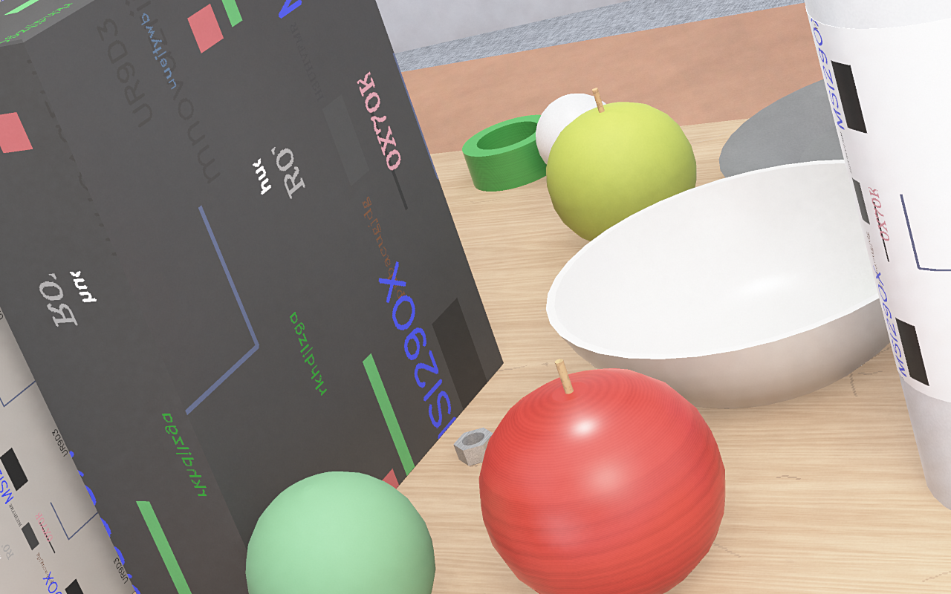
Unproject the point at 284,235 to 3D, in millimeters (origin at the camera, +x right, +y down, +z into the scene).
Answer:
(-63, -20, 580)

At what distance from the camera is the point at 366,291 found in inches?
24.23

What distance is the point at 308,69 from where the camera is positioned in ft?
1.952

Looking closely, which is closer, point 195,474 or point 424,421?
point 195,474

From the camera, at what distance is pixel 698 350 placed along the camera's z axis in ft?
2.094

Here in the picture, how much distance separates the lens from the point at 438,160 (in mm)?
933

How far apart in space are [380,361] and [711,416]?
11.6 cm

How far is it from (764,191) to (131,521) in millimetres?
264

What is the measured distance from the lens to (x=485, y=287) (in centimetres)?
76.1

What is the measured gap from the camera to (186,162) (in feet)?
1.779

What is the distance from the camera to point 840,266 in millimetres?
646

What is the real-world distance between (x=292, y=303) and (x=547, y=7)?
313.1cm

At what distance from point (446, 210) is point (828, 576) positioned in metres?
0.224

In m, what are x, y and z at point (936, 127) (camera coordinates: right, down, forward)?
(0.115, -0.042, 0.443)

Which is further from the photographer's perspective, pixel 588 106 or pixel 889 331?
pixel 588 106

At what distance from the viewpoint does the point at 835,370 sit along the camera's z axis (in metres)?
0.565

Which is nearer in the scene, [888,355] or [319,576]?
[319,576]
